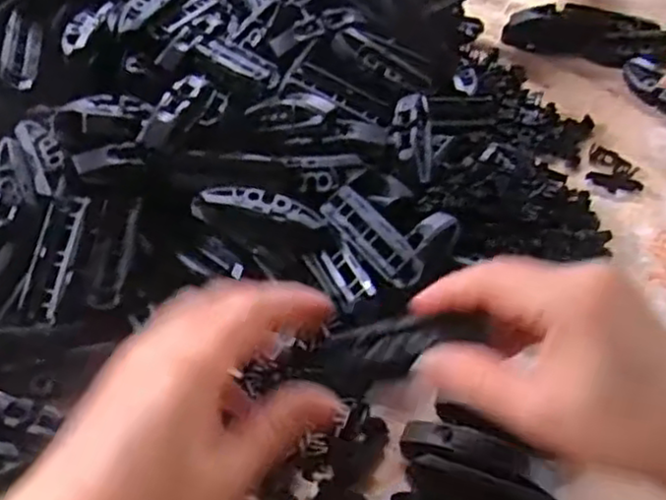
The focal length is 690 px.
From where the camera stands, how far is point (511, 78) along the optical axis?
502 mm

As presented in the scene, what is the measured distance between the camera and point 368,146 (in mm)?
392

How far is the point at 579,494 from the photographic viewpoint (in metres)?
0.315

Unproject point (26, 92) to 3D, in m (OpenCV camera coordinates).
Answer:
(-0.200, -0.103, 0.457)

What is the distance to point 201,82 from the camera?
16.22 inches

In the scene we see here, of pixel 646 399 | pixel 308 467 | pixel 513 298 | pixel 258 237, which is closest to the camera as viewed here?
pixel 646 399

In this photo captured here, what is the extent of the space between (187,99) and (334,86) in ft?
0.305

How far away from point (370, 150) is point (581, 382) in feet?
0.642

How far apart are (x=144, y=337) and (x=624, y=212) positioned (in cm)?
30.5

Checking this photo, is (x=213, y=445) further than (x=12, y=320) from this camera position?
No

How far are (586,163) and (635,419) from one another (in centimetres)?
25.1

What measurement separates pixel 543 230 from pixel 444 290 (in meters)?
0.135

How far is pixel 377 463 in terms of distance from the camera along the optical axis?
334mm

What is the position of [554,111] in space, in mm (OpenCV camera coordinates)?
(154, -96, 476)

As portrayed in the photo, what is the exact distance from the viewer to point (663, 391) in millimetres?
232

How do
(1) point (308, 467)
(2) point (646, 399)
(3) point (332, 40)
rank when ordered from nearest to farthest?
(2) point (646, 399)
(1) point (308, 467)
(3) point (332, 40)

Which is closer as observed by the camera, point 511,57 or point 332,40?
point 332,40

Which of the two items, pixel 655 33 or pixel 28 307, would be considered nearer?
pixel 28 307

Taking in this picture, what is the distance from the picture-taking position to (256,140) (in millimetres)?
430

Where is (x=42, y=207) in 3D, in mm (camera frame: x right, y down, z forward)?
(-158, -23, 381)

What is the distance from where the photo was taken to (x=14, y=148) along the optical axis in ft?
1.292

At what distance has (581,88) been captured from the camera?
0.499 m

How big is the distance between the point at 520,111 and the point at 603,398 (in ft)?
0.921
